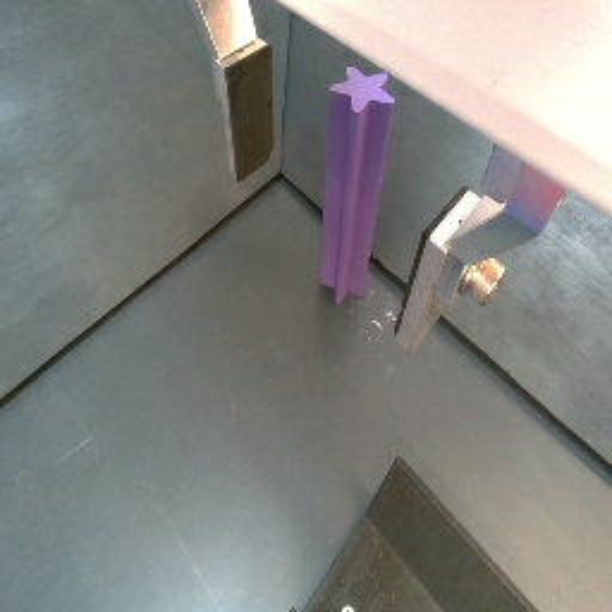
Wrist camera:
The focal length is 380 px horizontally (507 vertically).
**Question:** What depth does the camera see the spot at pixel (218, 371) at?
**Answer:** Its depth is about 32.0 cm.

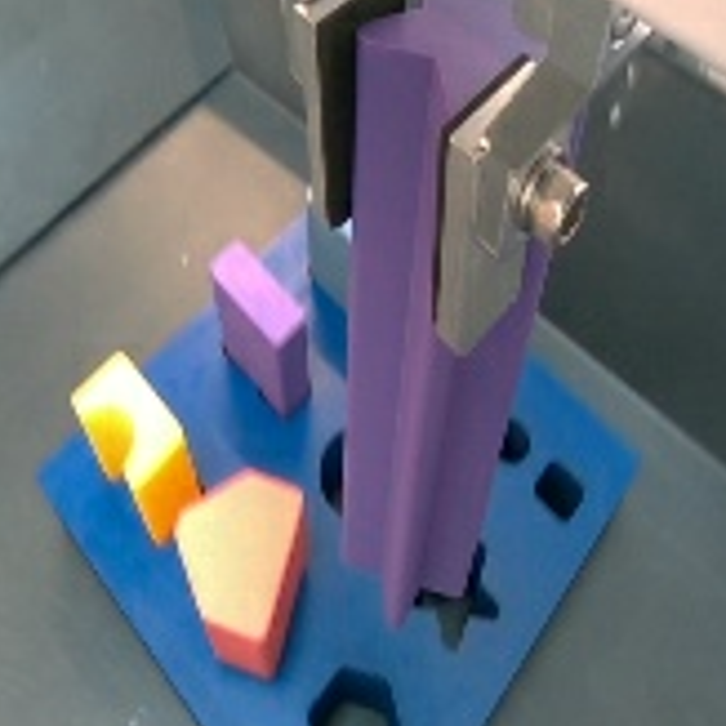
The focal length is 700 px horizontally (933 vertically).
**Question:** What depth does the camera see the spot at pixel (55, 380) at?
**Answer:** Its depth is about 44.4 cm.

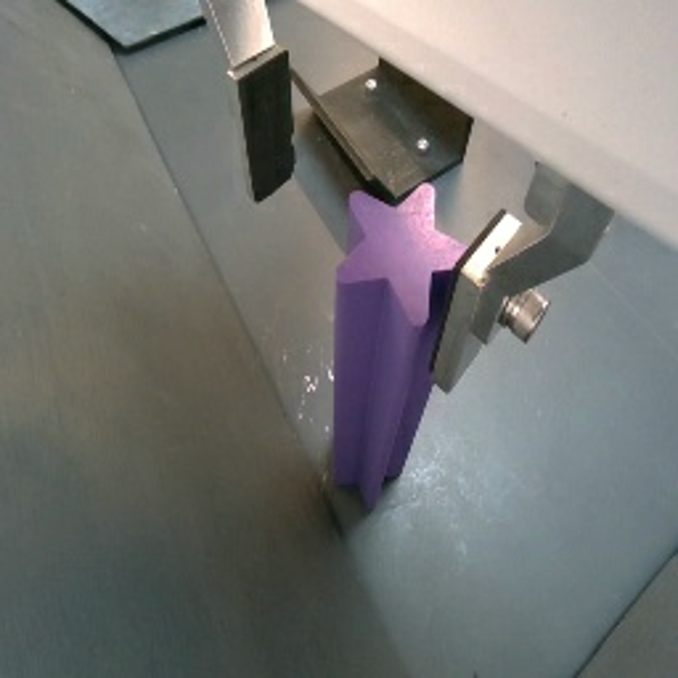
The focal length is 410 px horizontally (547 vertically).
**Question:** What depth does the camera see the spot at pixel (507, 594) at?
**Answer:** Its depth is about 22.4 cm.

